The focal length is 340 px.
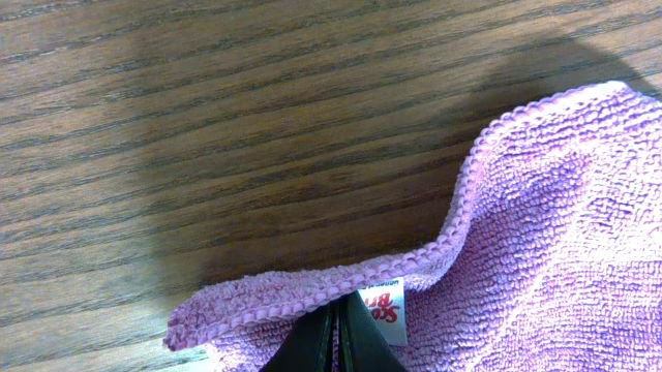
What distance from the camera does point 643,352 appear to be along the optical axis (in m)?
0.104

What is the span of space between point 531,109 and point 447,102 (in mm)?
21

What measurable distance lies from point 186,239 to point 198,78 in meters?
0.041

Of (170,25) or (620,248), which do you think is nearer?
(170,25)

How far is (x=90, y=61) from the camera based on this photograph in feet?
0.248

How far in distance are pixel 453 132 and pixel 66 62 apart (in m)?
0.094

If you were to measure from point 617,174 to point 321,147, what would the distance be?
0.080 metres

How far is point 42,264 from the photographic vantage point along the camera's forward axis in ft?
0.281

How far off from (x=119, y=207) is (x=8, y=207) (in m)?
0.025

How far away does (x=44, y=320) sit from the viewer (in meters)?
0.090

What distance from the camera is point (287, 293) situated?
83 millimetres

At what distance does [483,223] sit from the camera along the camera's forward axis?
9.2 centimetres

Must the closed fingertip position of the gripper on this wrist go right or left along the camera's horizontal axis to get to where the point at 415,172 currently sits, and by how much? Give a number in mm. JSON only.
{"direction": "right", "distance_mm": 23}

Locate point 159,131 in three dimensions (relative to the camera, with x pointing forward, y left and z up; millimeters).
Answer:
(81, 42, 13)

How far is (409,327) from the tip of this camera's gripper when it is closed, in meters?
0.024

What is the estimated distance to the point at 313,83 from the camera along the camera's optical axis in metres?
0.082

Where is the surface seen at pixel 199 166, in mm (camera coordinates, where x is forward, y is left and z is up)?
(84, 34, 5)

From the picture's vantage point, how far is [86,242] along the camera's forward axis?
8.5cm

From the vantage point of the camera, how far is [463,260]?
93 mm

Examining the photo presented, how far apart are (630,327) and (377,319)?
80 mm

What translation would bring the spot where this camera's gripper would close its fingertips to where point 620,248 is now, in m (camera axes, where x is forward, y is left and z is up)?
(0.001, -0.084, 0.016)

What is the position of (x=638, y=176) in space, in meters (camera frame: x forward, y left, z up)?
(0.090, -0.082, 0.003)
